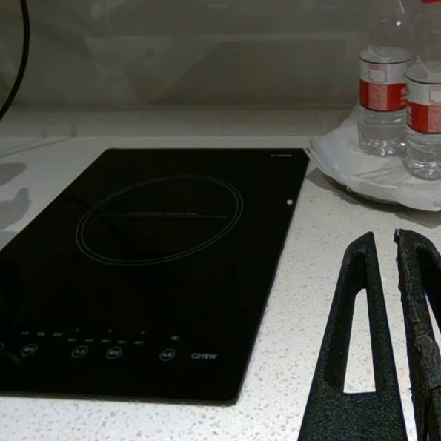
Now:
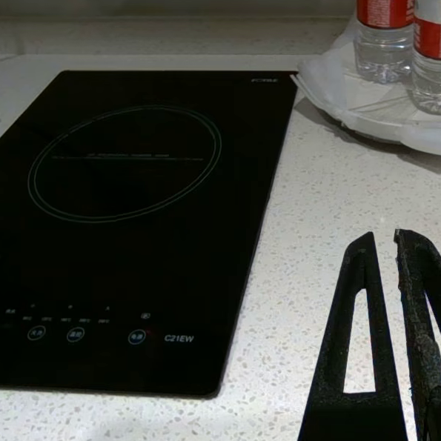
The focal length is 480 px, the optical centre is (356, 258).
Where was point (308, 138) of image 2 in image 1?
[318, 201]
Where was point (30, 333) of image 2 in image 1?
[74, 351]
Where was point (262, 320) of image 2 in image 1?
[276, 343]
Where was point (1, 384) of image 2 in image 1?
[47, 392]
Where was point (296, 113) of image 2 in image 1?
[308, 181]
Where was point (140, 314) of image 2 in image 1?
[170, 336]
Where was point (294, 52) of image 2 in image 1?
[307, 133]
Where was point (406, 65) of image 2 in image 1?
[402, 142]
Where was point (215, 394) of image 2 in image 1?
[233, 401]
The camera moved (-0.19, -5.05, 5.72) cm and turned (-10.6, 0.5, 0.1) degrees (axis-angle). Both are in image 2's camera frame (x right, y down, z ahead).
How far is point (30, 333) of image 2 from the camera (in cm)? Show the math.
In image 1: (74, 351)
Lens distortion: small
Corrected for the turn = (74, 351) rotated by (10.6, -0.5, -0.1) degrees = (74, 262)
Disparity in y = 262 - 333 = -71 px
Pixels from centre = 262 - 258 = 4 px
Depth = (focal length × move down - pixels from centre × move ahead) / disparity = (480 × (-5.05) - 4 × 5.72) / (-71) = (-2424 - 22.88) / (-71) = -2446.88 / (-71) = 34.5 cm
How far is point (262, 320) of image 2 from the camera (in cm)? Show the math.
In image 1: (276, 343)
Lens distortion: small
Corrected for the turn = (276, 343) rotated by (10.6, -0.5, -0.1) degrees = (273, 254)
Disparity in y = 254 - 320 = -66 px
Pixels from centre = 254 - 258 = -4 px
Depth = (focal length × move down - pixels from centre × move ahead) / disparity = (480 × (-5.05) - (-4) × 5.72) / (-66) = (-2424 - (-22.88)) / (-66) = -2401.12 / (-66) = 36.4 cm
